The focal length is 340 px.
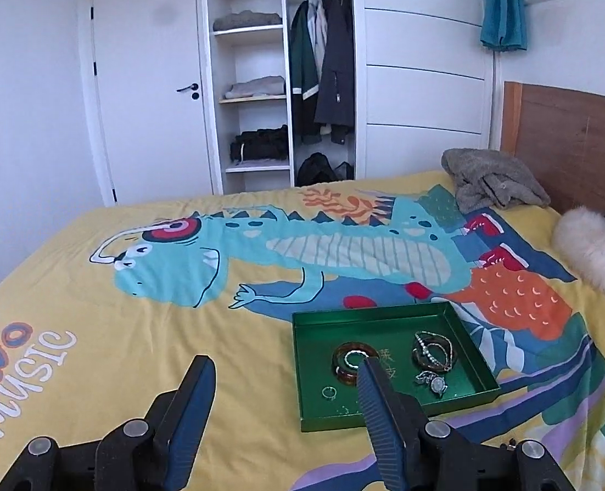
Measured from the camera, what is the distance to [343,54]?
1453 mm

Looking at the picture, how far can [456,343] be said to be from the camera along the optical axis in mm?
536

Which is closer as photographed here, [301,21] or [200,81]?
[301,21]

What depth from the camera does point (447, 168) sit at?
113.5cm

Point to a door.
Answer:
(147,82)

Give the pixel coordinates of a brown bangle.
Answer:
[342, 359]

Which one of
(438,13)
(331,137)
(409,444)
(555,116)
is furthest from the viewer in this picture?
(331,137)

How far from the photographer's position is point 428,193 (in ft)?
3.84

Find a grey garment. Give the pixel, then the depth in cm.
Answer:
(493, 184), 86.5 cm

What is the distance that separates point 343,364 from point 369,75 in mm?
1403

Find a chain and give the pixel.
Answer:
(432, 351)

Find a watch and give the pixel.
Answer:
(435, 384)

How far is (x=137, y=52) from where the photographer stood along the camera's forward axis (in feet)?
6.08

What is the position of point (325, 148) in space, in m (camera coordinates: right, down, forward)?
(0.138, -0.563, 1.915)

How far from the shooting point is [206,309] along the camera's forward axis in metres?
0.63

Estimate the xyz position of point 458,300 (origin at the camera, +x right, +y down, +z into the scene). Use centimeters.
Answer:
(31.6, 10.6, 62.7)

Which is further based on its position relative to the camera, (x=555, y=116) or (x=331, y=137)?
(x=331, y=137)

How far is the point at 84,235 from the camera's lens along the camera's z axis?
3.376 feet

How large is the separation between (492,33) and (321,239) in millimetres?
1248

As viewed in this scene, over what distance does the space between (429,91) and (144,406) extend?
1686 millimetres

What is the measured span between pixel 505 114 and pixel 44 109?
2594mm

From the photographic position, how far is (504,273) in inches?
26.06

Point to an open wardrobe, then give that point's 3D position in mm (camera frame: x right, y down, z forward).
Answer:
[279,82], at (-115, -878, 1666)
